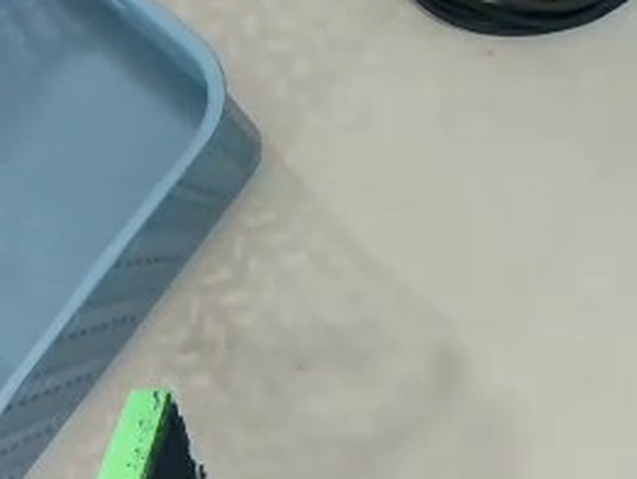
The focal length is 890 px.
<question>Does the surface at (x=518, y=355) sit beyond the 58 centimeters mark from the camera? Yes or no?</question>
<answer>No.</answer>
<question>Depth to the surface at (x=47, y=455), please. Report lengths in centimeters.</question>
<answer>That's 41.9 centimeters.</answer>
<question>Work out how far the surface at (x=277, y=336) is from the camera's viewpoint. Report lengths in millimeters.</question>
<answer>Its depth is about 406 millimeters.</answer>
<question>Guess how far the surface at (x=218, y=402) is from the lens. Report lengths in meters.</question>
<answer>It's roughly 0.409 meters from the lens.</answer>
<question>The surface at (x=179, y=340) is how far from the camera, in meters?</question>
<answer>Depth: 0.412 meters.</answer>
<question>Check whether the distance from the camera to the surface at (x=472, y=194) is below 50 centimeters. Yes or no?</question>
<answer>Yes.</answer>
